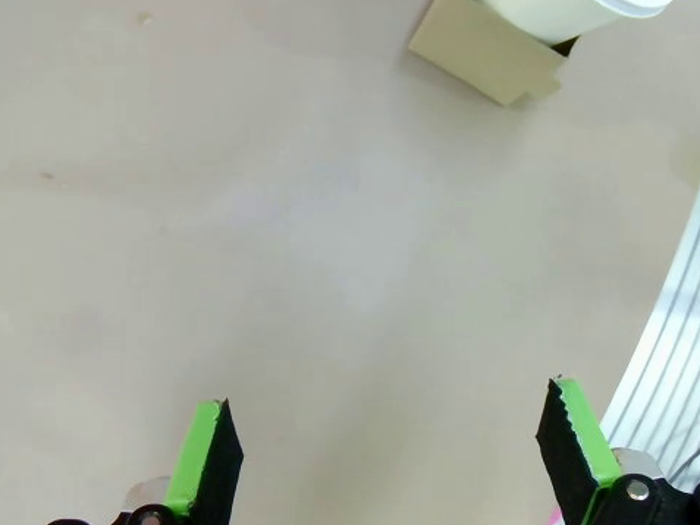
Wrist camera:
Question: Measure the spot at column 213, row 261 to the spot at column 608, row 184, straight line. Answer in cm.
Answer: 29.7

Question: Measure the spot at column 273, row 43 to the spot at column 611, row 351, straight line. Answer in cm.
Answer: 33.7

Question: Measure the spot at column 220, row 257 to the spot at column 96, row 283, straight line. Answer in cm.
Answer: 8.5

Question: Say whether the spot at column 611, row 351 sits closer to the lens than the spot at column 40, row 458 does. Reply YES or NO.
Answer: NO

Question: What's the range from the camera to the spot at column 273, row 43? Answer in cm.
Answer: 34.2

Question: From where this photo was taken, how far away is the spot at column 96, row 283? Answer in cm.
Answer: 31.9

